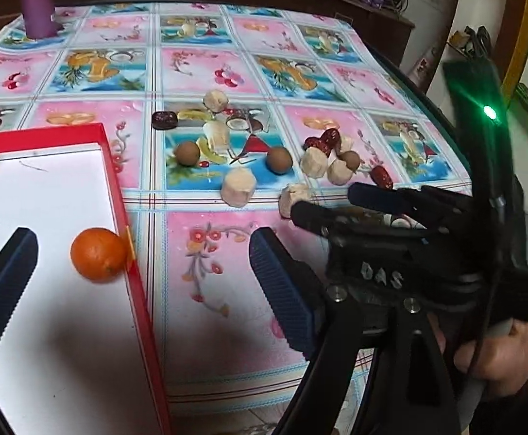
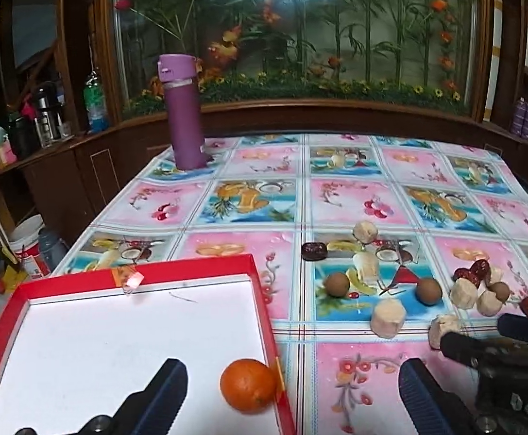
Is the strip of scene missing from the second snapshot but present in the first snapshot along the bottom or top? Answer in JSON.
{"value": "bottom"}
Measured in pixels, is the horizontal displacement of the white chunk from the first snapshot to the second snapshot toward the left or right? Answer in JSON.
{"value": "right"}
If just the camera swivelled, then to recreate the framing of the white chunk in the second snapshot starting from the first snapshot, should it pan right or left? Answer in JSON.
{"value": "left"}
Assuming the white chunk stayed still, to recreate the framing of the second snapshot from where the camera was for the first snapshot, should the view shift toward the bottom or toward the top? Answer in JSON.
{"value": "toward the top"}
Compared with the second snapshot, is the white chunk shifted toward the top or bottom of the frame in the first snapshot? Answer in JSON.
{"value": "top"}
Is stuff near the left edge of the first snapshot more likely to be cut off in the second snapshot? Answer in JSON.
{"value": "no"}
